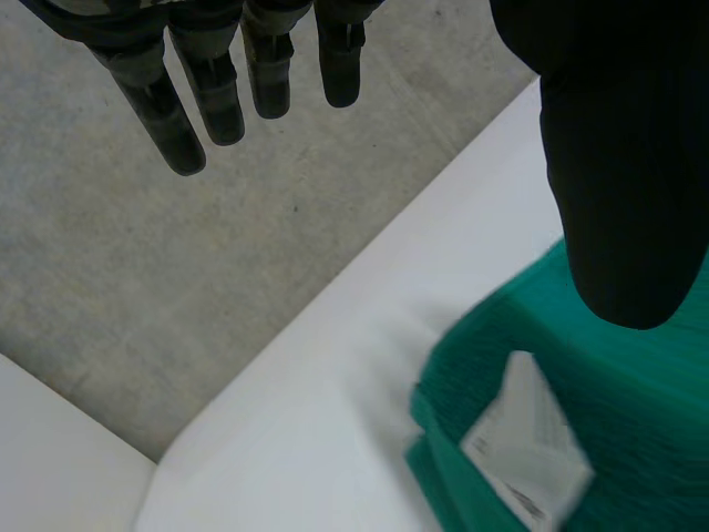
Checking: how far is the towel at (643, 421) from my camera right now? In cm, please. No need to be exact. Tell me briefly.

The camera is separated from the towel at (643, 421) by 14 cm.

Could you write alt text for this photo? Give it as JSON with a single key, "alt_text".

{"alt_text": "Black robotic fingers seen from above, with a green towel bearing a white tag on a white surface and a grey floor beyond."}

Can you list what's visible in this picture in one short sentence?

Black robot fingers, a green towel with a white tag, white surfaces and a grey floor are visible.

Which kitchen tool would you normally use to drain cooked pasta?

A colander

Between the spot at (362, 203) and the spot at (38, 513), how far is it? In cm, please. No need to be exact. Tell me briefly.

The spot at (38, 513) and the spot at (362, 203) are 45 cm apart.

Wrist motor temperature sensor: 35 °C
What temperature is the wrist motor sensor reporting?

35 °C

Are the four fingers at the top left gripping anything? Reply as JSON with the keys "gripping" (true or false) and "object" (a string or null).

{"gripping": false, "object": null}

